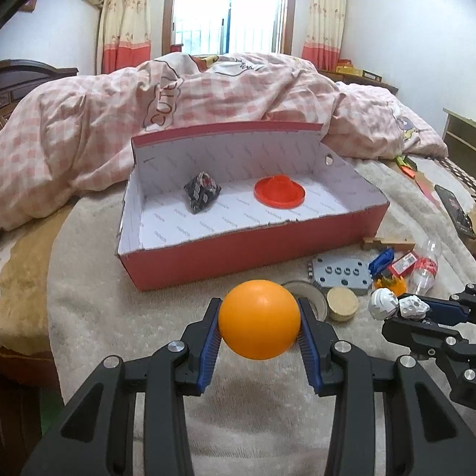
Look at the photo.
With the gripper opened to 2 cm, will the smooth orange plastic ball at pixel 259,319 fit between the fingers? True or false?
false
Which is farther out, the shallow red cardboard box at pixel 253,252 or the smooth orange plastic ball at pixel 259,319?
the shallow red cardboard box
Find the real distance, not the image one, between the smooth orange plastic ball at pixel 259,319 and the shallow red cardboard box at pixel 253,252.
11.2 cm
